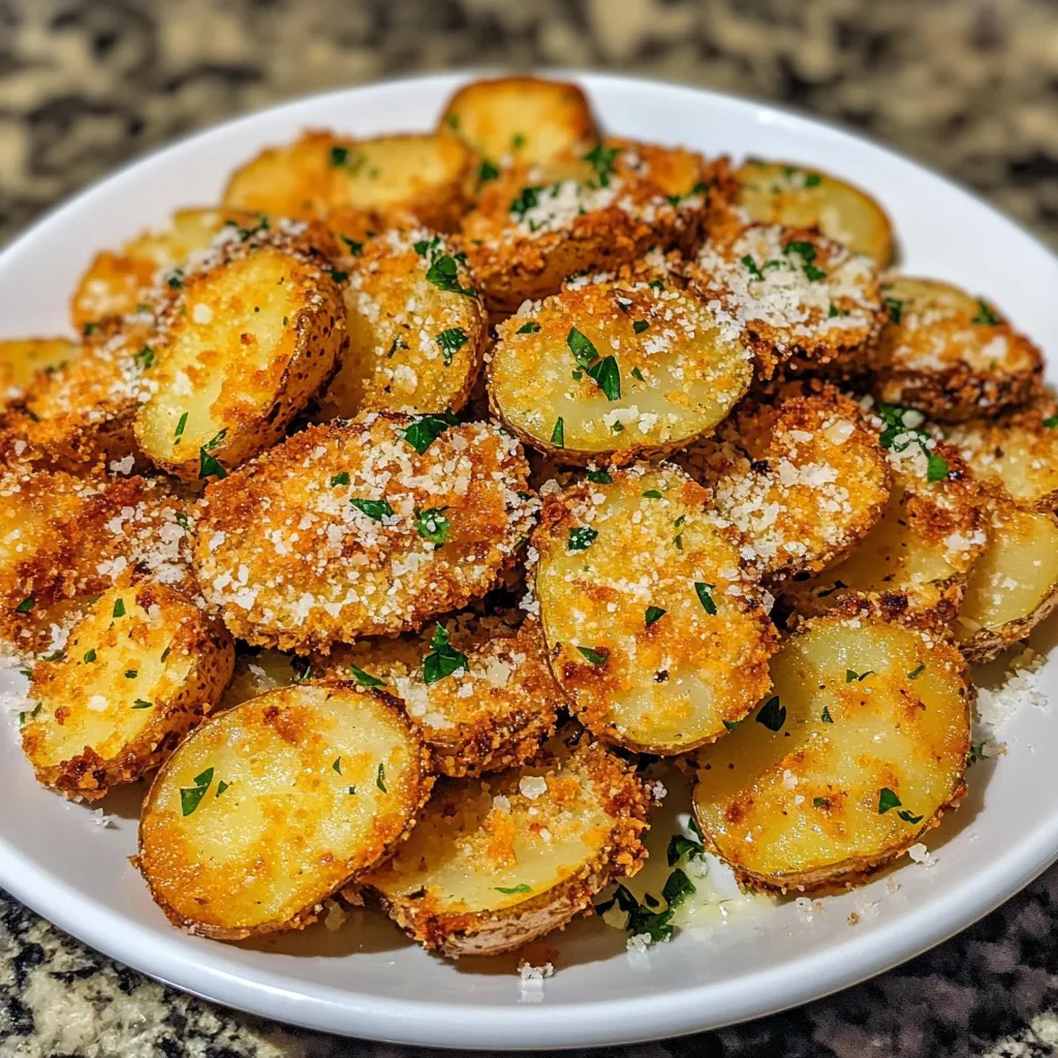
Query: How wide must the gripper open to fit around the crispy potato half at (363, 530)? No need to be exact. Reply in plain English.
Result: The estimated width of the crispy potato half at (363, 530) is 4 cm.
Query: What is the longest dimension of the crispy potato half at (363, 530)? No need to be exact. Reply in plain English.
Result: The length of the crispy potato half at (363, 530) is about 6 cm.
